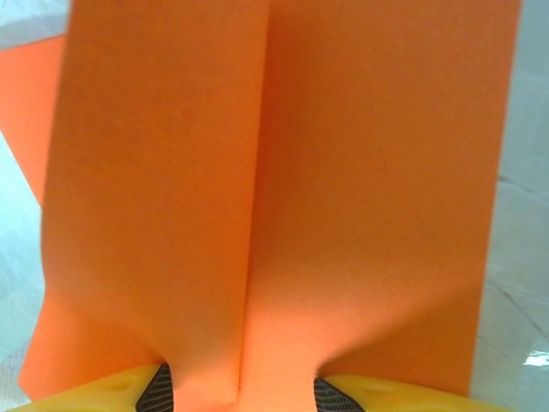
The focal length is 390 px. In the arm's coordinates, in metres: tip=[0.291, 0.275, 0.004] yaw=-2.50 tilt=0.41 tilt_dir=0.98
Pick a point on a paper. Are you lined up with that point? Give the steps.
Paper: at (280, 178)
Where the gripper would land: (251, 382)
Gap right in the image ~ 0.006 m
Gap up in the image ~ 0.055 m
Image right, in the arm's axes = (cos(yaw), sin(yaw)) = (cos(-2.50), sin(-2.50)) = (-0.801, -0.598)
Image up, in the arm's axes = (-sin(yaw), cos(yaw)) = (0.598, -0.801)
Move = gap right * image right + gap up * image up = 0.006 * (-0.801, -0.598) + 0.055 * (0.598, -0.801) = (0.028, -0.048) m
Target = tip + move = (0.291, 0.275) + (0.028, -0.048) = (0.319, 0.227) m
Distance to move = sqrt(0.028**2 + (-0.048)**2) = 0.056 m
Lined up (within 0.02 m)? 0.056 >= 0.02, so no
